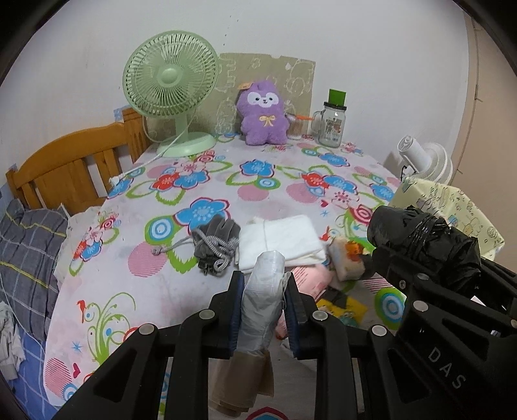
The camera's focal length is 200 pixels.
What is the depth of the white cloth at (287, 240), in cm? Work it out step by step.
Actual span ≈ 8.5 cm
Edge pixels: (238, 246), (318, 237)
Span in the image = √((318 − 238)² + (246 − 237)²) = 81 px
Depth = focal length × actual span ÷ span in the image = 200 × 8.5 ÷ 81 = 21.0 cm
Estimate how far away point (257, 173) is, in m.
0.39
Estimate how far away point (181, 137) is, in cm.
47.4
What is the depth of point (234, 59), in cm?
45.3
